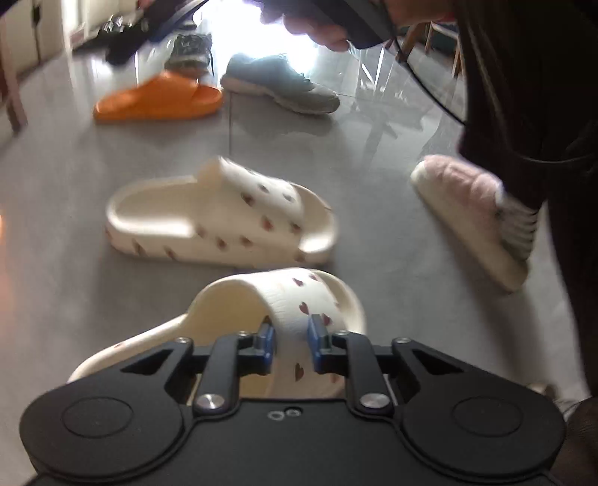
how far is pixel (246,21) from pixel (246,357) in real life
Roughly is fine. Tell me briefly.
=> Close to 1348 millimeters.
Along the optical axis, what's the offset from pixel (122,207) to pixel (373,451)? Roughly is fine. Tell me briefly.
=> Close to -193 millimeters.
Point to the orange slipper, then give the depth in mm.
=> (160,99), 345 millimeters
